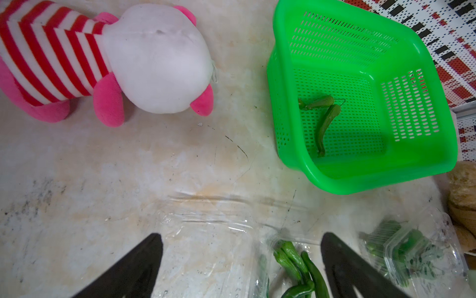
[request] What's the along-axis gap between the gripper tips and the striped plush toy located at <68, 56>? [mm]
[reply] About 103 millimetres
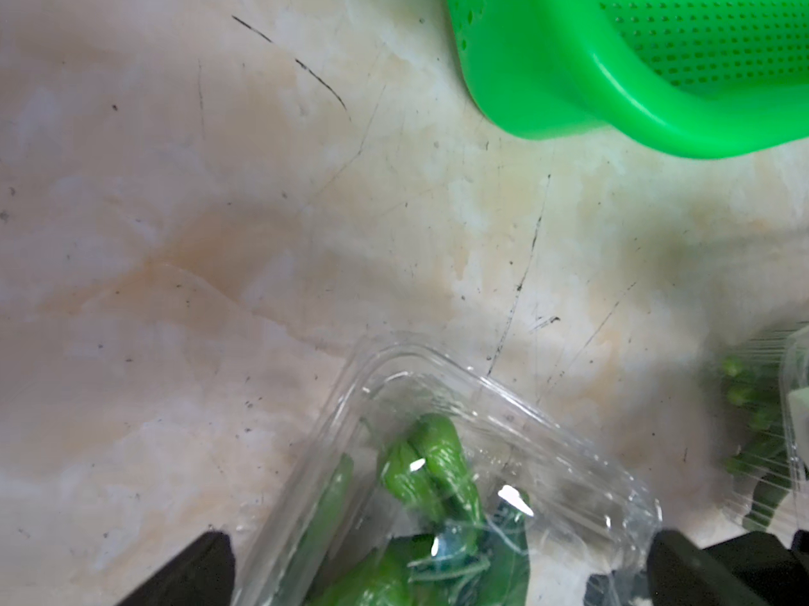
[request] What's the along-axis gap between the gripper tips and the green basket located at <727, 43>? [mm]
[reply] About 241 millimetres
